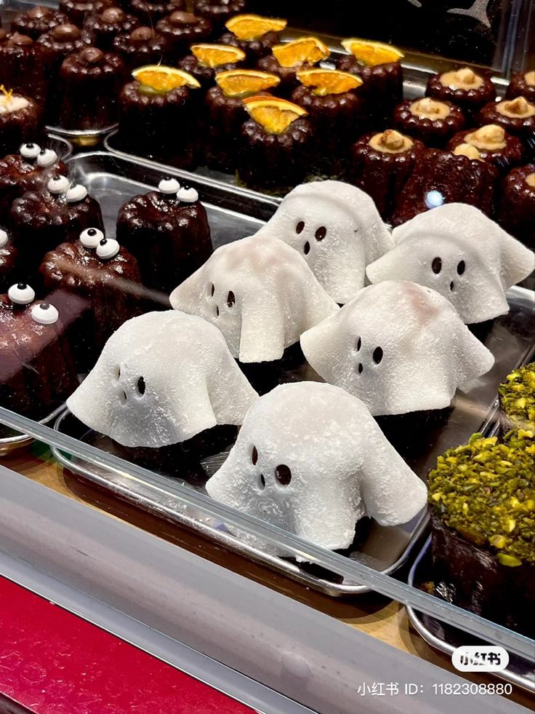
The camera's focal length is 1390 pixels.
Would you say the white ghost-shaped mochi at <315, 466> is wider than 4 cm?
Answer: Yes.
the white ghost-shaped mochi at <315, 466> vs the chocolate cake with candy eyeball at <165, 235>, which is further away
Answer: Between the chocolate cake with candy eyeball at <165, 235> and the white ghost-shaped mochi at <315, 466>, the one that lies farther from the camera is the chocolate cake with candy eyeball.
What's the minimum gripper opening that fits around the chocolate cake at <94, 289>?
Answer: Width-wise, the chocolate cake at <94, 289> comes in at 4.6 cm.
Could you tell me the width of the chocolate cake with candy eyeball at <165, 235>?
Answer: Side to side, the width of the chocolate cake with candy eyeball at <165, 235> is about 4.9 cm.
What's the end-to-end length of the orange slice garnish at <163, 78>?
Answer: Based on the photo, the length of the orange slice garnish at <163, 78> is estimated at 4.2 cm.
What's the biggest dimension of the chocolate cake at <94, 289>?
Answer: The span of the chocolate cake at <94, 289> along its longest direction is 6.9 cm.
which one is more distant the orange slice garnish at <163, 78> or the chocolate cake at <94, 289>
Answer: Ranking the orange slice garnish at <163, 78> and the chocolate cake at <94, 289> by depth, the farther comes out as the orange slice garnish.
